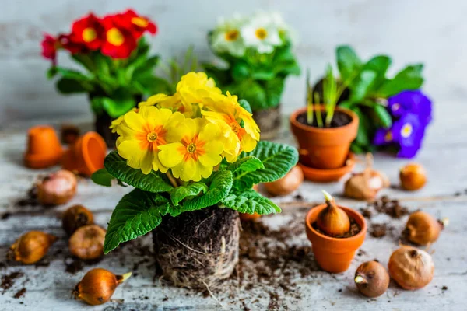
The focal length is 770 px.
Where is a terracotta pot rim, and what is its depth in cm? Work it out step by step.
Location: (323, 129)
Edges: (289, 120), (357, 120)
Size in pixels = 357 - 289 = 68 px
Physical size ≈ 8.1 cm
Distance from the camera = focal length × physical size / size in pixels = 770 × 8.1 / 68 = 91.7 cm
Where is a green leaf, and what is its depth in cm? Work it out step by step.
Location: (135, 175)
Edges: (103, 161), (170, 190)
Size in pixels = √((170 - 103)² + (190 - 161)²) = 73 px
Physical size ≈ 6.4 cm
Distance from the camera = focal length × physical size / size in pixels = 770 × 6.4 / 73 = 67.5 cm
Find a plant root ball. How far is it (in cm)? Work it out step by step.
Location: (198, 247)
Edges: (159, 265), (239, 225)
Size in pixels = √((239 - 159)² + (265 - 225)²) = 89 px
Physical size ≈ 8.4 cm
Distance from the camera = focal length × physical size / size in pixels = 770 × 8.4 / 89 = 72.7 cm
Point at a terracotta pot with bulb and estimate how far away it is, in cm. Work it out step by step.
Location: (335, 246)
Edges: (331, 197), (337, 272)
Size in pixels = √((337 - 331)² + (272 - 197)²) = 75 px
Physical size ≈ 7.3 cm
Distance from the camera = focal length × physical size / size in pixels = 770 × 7.3 / 75 = 74.9 cm
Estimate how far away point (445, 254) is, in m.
0.778
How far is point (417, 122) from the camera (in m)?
0.957
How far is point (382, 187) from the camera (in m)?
0.896
